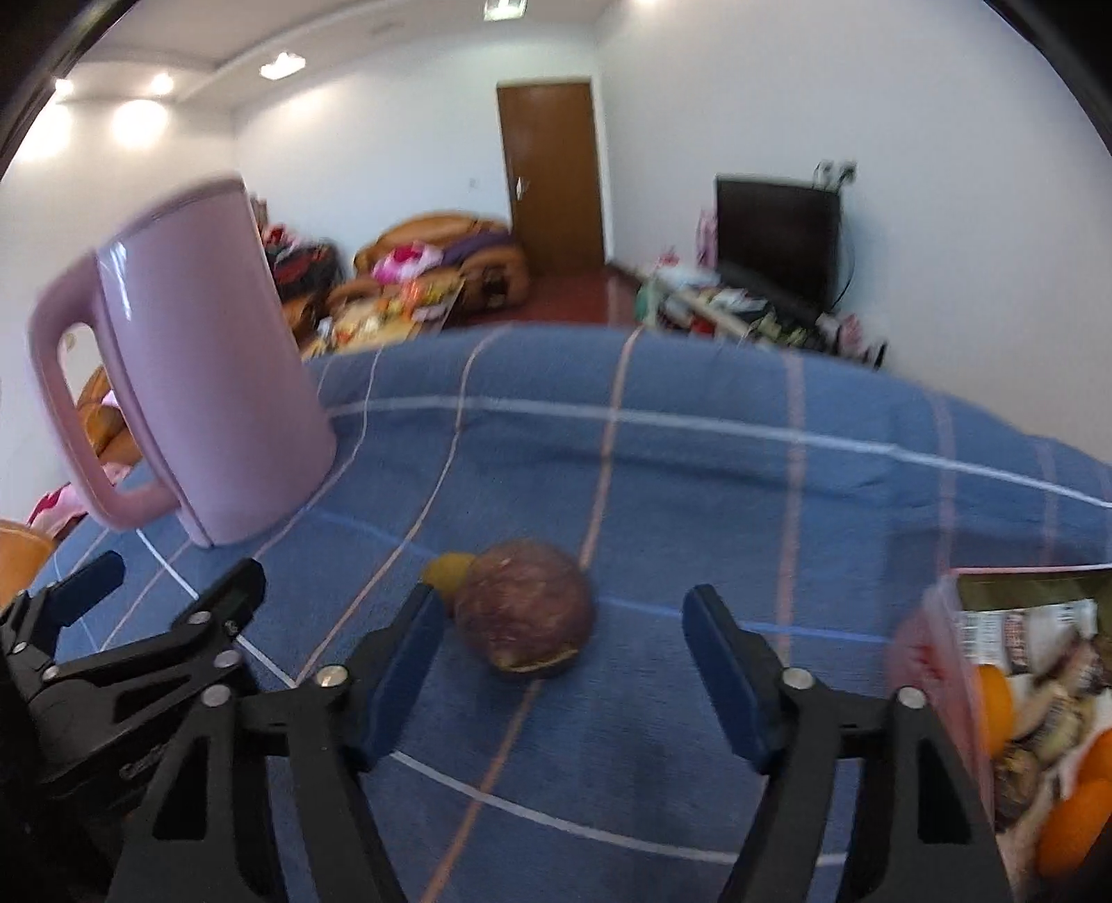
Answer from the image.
width of the brown fruit at (527, 606)?
a) 21.7 cm
b) 4.5 cm
c) 9.9 cm
-> b
Which is further into the scene, the brown fruit at (527, 606) or the desk at (765, 501)?
a) the brown fruit
b) the desk
-> b
